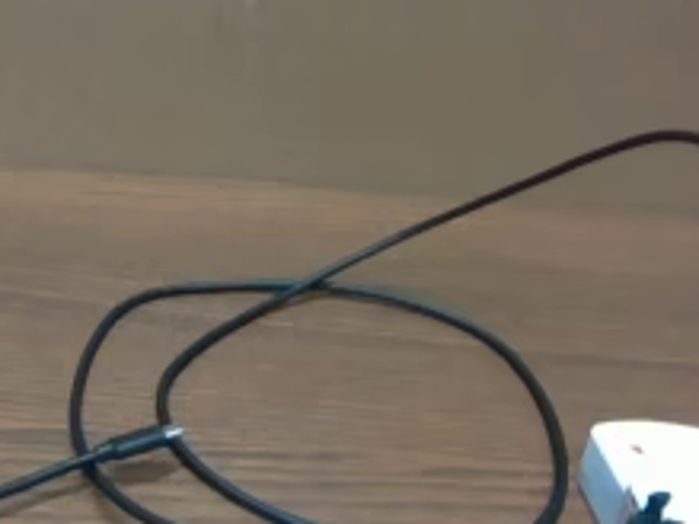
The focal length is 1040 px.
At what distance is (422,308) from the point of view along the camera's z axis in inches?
20.68

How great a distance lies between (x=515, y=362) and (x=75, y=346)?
19.6 cm

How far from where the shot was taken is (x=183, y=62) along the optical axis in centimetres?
60.0

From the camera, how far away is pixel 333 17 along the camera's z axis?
60.0cm

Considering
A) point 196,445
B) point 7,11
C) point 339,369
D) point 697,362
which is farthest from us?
point 7,11

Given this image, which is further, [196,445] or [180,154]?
[180,154]

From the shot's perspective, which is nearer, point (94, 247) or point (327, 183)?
point (94, 247)

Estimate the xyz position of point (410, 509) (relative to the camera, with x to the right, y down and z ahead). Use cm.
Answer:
(2.0, 8.9, 39.3)

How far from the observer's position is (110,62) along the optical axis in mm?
594

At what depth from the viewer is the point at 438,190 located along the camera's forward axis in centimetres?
65.4

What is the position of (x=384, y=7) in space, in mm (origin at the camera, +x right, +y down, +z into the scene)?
(18, -144, 601)

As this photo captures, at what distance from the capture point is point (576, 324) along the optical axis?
534 mm

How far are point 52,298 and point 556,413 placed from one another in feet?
0.746

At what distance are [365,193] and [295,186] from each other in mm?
43

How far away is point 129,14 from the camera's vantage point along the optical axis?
583 millimetres

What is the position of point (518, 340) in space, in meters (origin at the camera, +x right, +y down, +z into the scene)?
(0.075, 0.036, 0.513)

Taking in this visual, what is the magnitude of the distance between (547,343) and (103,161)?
0.278 m

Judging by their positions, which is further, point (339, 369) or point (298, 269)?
point (298, 269)

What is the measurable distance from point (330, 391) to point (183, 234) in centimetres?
15.3

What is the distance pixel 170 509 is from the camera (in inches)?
14.51

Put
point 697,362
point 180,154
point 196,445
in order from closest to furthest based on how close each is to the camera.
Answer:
point 196,445, point 697,362, point 180,154

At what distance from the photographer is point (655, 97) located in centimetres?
64.4

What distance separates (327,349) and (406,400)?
46mm
